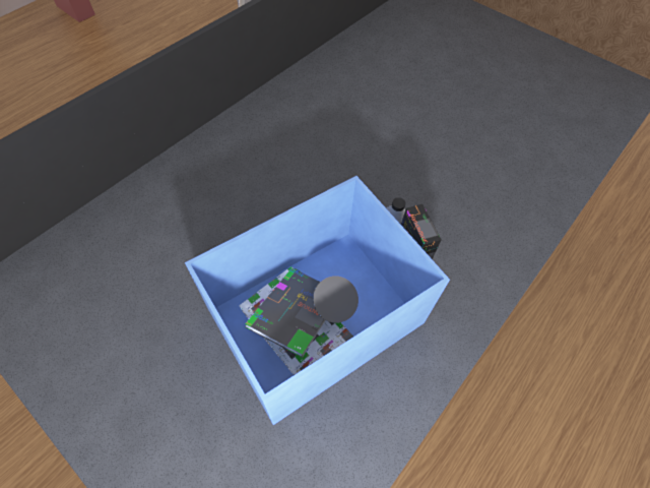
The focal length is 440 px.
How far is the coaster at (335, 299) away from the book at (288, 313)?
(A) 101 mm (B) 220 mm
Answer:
A
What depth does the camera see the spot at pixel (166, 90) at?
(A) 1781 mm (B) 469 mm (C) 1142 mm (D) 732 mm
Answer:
C
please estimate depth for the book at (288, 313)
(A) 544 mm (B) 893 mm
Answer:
B
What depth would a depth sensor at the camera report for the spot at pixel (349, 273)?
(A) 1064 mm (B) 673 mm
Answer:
A
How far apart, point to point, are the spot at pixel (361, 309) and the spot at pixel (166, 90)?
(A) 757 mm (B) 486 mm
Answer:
A
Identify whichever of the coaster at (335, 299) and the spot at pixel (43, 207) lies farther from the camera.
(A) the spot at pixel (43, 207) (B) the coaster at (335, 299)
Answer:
A
